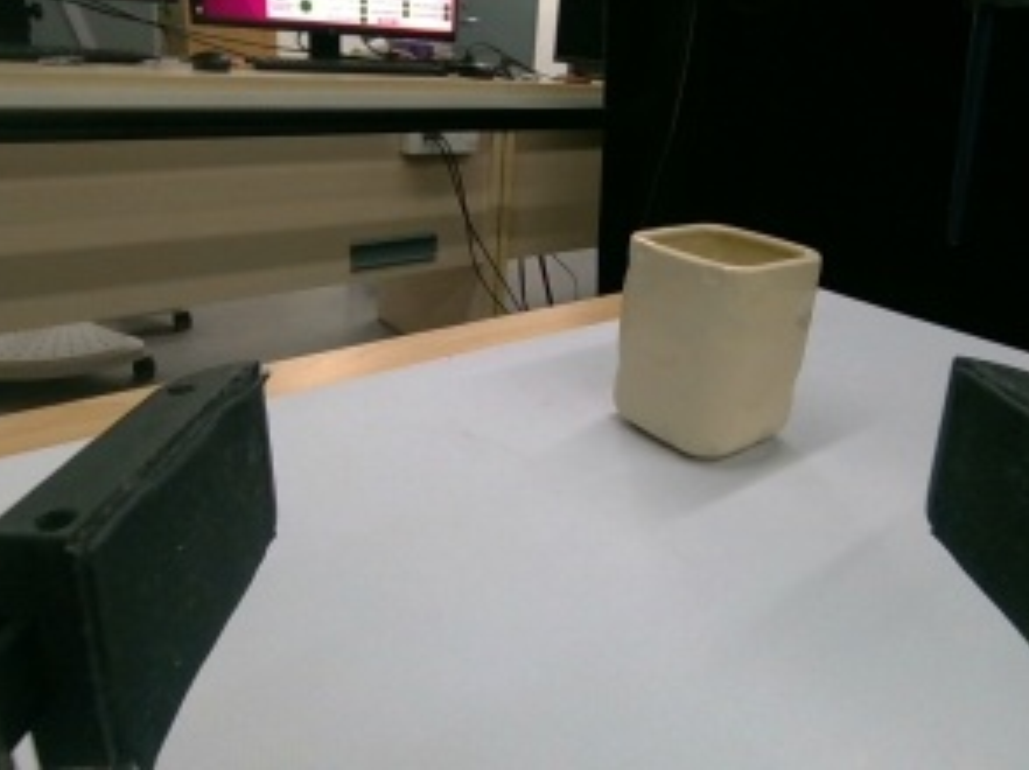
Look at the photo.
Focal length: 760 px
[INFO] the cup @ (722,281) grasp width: 98mm
